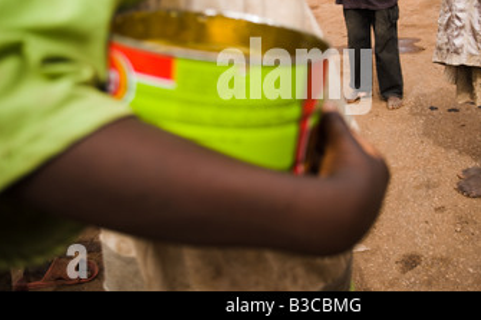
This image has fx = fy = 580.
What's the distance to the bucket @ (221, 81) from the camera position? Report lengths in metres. 0.523 m
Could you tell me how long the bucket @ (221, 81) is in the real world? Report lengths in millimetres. 204 mm
